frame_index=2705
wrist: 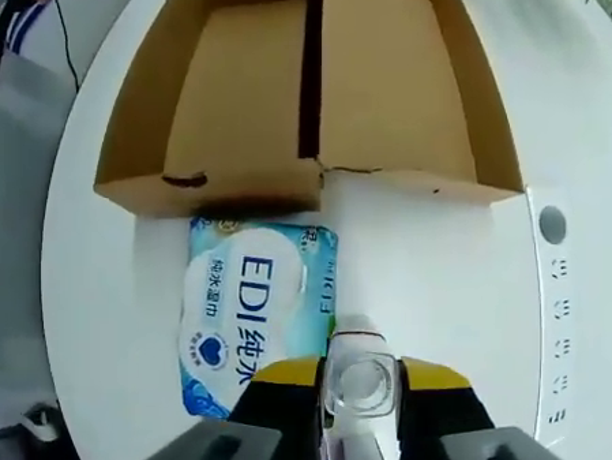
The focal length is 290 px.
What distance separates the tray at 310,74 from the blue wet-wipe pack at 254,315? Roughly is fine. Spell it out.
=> Twenty-two centimetres
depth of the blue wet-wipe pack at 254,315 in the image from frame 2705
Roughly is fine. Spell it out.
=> Fifteen centimetres
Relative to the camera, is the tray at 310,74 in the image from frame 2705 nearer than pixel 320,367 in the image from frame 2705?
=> Nope
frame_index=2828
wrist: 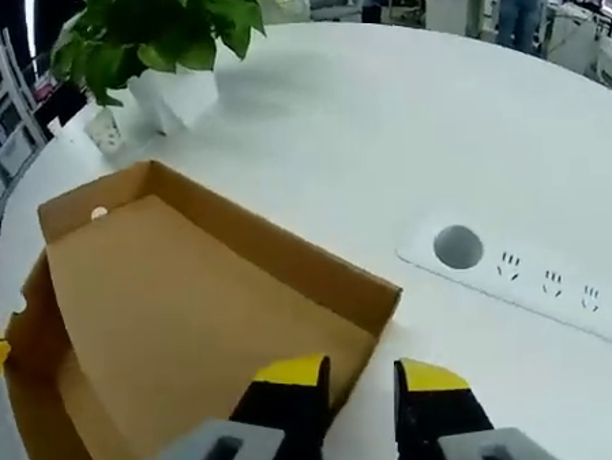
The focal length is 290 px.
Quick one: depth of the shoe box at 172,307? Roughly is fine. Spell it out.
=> Twenty centimetres
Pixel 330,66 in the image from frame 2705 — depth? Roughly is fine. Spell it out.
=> Fifteen centimetres
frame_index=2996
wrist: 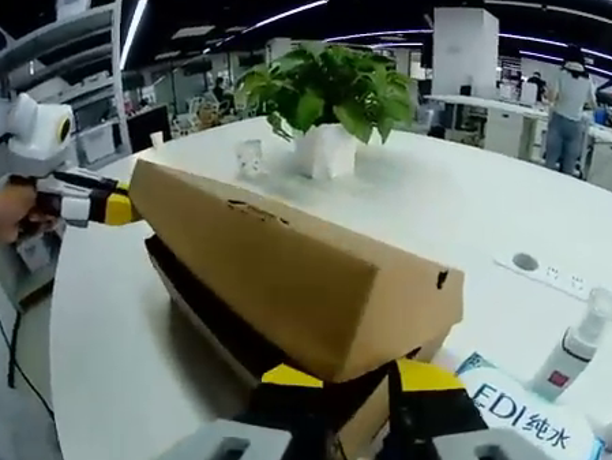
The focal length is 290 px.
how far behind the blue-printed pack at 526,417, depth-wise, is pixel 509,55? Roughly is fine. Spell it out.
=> Four hundred eighteen centimetres
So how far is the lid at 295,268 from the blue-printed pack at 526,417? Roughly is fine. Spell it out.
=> Sixteen centimetres
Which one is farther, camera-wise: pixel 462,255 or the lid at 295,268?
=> Pixel 462,255
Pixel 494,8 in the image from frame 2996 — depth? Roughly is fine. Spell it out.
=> Three hundred thirty centimetres
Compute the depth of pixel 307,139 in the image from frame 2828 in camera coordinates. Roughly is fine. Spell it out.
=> Thirty-three centimetres
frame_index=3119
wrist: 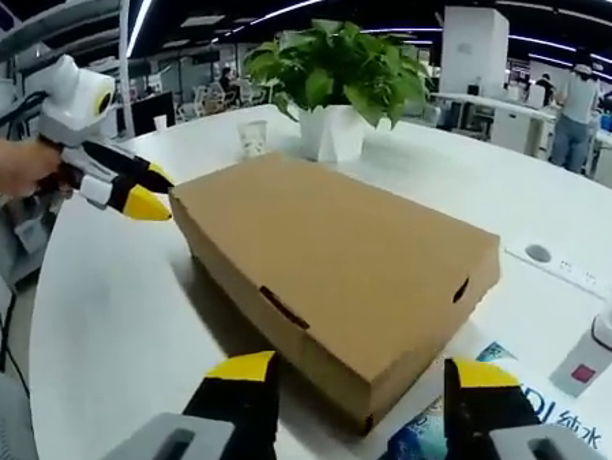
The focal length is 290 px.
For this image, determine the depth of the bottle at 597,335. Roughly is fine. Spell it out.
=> Nine centimetres
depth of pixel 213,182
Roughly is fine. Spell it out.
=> Twenty-eight centimetres
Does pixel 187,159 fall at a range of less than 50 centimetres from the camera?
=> Nope
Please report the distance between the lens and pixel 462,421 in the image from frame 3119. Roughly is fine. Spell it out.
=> Six centimetres
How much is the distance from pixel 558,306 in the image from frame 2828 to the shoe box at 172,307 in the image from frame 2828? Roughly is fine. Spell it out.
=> Thirty centimetres
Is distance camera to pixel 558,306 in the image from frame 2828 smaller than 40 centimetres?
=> Yep
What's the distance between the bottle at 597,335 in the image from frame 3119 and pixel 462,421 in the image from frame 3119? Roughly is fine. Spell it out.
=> Thirteen centimetres
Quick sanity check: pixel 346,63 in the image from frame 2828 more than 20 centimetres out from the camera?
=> Yep
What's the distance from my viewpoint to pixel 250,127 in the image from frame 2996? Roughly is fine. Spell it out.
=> One hundred thirty-nine centimetres
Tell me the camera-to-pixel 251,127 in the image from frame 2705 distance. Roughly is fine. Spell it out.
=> Twenty-five centimetres
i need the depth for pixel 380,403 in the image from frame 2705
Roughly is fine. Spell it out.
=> Nine centimetres
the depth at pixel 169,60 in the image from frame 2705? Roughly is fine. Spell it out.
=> Twenty-two centimetres
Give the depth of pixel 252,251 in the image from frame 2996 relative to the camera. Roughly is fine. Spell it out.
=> Ten centimetres
